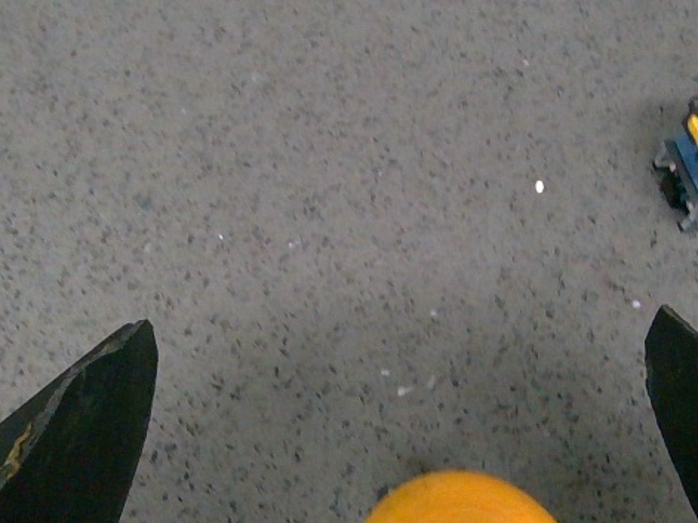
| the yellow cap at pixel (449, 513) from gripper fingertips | 2.9cm |
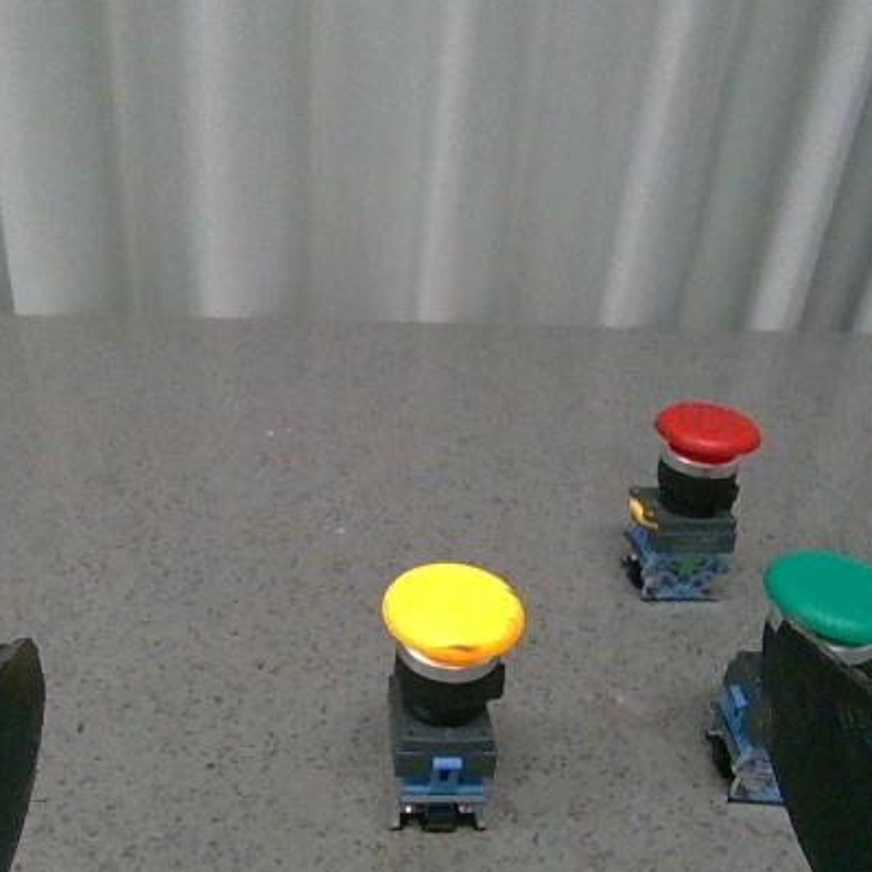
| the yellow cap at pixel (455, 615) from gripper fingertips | 14.2cm |
